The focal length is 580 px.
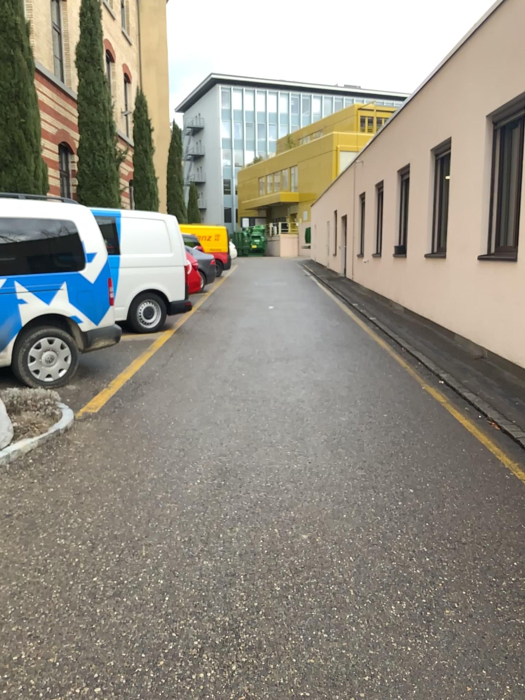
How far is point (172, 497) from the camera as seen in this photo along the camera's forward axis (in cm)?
344

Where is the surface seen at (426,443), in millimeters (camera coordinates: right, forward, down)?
(1232, 4359, 751)

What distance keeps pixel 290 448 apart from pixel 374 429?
78 cm

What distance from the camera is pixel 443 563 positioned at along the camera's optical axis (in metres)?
2.81

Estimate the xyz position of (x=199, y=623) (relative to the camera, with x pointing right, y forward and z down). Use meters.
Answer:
(-0.25, 2.35, 1.13)

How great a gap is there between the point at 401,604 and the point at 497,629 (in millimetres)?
381

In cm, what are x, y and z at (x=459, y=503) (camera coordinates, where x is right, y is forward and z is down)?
(117, 346, 95)

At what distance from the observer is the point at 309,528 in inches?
123

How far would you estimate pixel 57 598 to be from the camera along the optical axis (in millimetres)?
2473

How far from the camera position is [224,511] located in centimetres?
329

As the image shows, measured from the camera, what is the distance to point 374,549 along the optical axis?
115 inches

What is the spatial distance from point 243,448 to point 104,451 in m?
0.99

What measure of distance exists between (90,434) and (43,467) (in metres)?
0.67

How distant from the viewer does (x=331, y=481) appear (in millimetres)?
3689

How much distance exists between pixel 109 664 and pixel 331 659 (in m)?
0.81

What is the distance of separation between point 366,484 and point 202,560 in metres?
1.29

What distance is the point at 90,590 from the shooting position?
254cm

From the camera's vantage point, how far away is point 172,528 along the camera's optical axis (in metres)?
3.09
